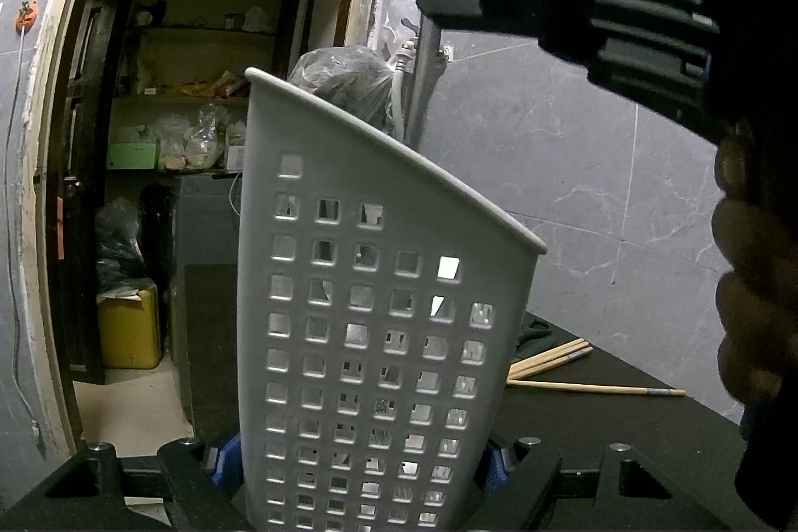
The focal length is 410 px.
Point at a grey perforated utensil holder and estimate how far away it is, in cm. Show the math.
Location: (372, 301)
Endpoints: (237, 302), (524, 314)
Size in the image = sqrt((524 - 237)^2 + (314 - 302)^2) = 287 px
Physical size ≈ 6.6 cm
Depth = focal length * physical size / size in the image = 410 * 6.6 / 287 = 9.4 cm
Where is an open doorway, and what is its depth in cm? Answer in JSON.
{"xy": [162, 190], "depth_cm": 173.9}
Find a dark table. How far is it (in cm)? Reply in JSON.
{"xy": [632, 428], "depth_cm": 28.8}
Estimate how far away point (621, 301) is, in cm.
45.5
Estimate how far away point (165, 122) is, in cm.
171.9
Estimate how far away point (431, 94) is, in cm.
80.0
